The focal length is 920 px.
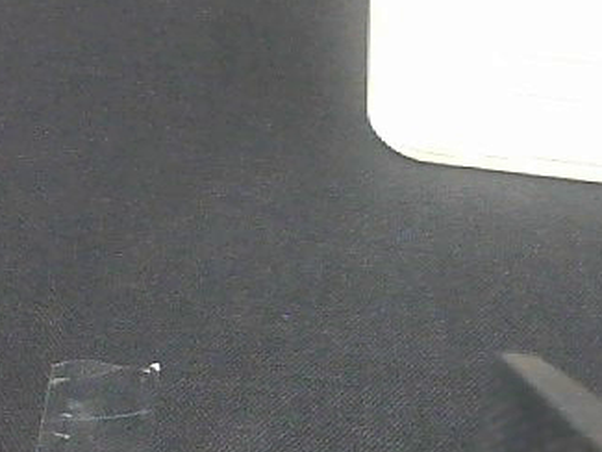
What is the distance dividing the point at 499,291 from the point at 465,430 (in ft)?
0.23

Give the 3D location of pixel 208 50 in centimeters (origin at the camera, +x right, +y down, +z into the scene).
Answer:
(-5.0, -9.5, 49.7)

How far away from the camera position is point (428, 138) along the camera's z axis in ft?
1.48

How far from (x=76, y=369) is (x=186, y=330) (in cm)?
4.9

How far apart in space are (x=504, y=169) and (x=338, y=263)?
10.0cm

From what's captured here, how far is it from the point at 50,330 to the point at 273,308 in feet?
0.31

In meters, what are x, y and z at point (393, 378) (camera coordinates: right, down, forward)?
(0.037, 0.063, 0.393)

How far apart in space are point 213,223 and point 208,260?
0.83 inches

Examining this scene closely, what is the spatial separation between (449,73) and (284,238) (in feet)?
0.34

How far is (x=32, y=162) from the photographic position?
1.435ft

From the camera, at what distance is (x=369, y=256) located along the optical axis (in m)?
0.43

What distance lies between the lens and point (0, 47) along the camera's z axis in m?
0.48

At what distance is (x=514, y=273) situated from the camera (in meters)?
0.43

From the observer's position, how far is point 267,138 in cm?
46.5

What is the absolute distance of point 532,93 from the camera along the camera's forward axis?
1.359 ft

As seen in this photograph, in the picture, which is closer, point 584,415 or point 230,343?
point 584,415

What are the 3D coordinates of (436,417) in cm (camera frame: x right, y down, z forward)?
(5.3, 7.6, 38.4)

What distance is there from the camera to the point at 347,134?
18.57 inches

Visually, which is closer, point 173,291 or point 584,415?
point 584,415

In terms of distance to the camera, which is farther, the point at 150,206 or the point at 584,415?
the point at 150,206

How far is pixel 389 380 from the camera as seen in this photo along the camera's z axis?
39.2cm
